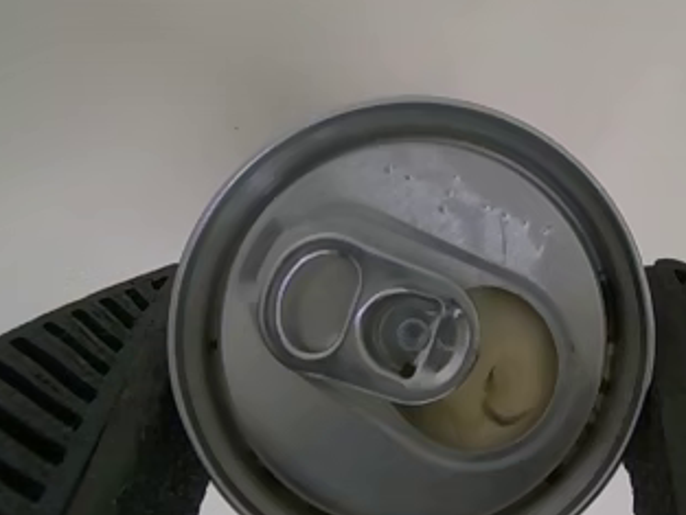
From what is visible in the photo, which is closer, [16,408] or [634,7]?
[16,408]

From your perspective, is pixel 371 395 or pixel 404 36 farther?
pixel 404 36

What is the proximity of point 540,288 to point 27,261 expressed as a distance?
0.642 feet

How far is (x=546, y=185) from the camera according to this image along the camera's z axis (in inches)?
3.86

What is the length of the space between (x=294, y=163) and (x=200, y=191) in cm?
15.7

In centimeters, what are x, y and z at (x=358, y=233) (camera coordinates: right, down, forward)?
(0.2, -0.3, 10.0)

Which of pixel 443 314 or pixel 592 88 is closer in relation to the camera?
pixel 443 314

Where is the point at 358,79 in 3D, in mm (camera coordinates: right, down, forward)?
(5, -51, 250)

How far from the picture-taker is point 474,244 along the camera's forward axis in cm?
9.8

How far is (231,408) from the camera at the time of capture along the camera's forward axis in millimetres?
101

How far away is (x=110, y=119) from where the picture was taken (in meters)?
0.256

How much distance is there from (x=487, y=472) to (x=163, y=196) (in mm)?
178

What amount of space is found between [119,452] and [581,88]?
0.193m

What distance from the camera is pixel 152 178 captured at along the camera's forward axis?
0.256 m

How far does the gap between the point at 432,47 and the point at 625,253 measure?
164mm

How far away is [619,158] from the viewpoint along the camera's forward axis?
0.244m

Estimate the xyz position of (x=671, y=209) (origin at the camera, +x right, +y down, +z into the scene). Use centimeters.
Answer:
(9.7, -1.4, 24.3)

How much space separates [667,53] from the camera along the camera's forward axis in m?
0.242

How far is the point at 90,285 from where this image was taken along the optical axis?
257 mm

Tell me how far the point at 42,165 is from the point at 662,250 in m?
0.180

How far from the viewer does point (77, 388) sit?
10.0cm
